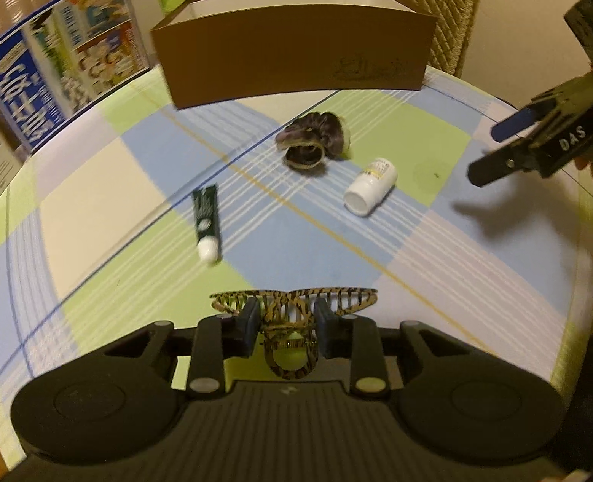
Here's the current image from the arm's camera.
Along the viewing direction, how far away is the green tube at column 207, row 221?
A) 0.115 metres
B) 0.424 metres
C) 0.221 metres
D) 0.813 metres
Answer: C)
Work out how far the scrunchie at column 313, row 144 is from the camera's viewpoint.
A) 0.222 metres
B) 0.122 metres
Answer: A)
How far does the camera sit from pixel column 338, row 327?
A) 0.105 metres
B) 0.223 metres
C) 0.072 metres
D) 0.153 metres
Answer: A)
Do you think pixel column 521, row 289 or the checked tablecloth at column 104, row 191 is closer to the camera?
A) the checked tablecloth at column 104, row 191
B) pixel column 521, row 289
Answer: B)
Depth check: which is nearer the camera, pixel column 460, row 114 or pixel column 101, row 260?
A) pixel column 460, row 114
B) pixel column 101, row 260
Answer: B)
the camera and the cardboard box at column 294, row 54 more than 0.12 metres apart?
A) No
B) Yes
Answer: B)
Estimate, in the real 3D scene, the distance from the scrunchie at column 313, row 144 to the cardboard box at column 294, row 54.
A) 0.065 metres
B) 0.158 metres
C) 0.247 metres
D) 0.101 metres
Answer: B)
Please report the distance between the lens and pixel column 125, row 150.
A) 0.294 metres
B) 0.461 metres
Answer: A)
